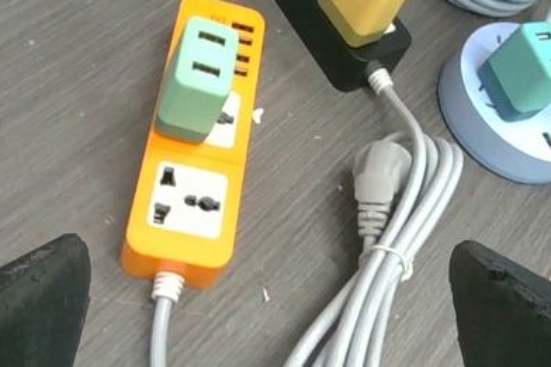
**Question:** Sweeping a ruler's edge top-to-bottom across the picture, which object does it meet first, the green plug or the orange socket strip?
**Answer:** the green plug

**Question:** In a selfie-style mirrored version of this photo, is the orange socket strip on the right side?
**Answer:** yes

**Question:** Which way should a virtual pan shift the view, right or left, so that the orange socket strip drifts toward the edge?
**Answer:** right

